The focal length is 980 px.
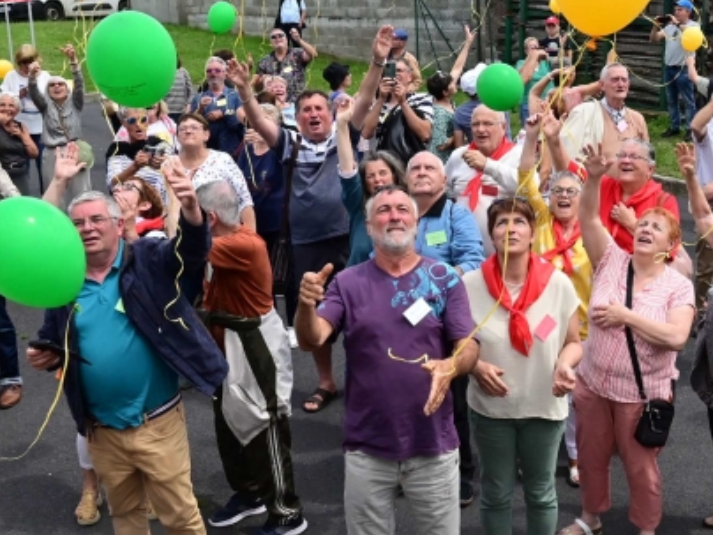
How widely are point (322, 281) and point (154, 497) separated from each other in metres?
1.21

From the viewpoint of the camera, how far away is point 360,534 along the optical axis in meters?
3.60

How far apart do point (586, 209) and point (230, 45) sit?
18042mm

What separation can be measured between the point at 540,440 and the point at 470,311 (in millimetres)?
631

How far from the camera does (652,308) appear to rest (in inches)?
156

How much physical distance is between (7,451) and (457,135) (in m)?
3.27

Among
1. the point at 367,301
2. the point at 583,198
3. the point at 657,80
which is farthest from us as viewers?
the point at 657,80

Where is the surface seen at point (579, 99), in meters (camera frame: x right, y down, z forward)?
(1.57, -1.18, 6.70)

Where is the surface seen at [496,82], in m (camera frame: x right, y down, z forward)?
(0.79, -1.04, 5.39)

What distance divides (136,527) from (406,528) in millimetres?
1213

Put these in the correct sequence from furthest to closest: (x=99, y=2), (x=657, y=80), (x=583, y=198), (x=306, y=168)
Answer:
(x=99, y=2) > (x=657, y=80) > (x=306, y=168) > (x=583, y=198)

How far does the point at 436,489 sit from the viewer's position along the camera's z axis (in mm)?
3563

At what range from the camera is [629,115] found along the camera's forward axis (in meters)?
6.18

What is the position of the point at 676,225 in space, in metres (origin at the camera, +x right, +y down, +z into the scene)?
(1.46, -0.19, 4.31)

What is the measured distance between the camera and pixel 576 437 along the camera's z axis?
4475 mm

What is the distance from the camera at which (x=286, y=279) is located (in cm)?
609

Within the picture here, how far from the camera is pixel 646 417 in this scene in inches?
157

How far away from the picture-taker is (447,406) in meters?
3.64

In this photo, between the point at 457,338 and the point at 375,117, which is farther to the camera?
the point at 375,117

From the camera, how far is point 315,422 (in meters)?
5.80

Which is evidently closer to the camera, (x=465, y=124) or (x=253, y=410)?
(x=253, y=410)

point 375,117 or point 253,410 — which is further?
point 375,117

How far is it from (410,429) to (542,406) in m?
0.59
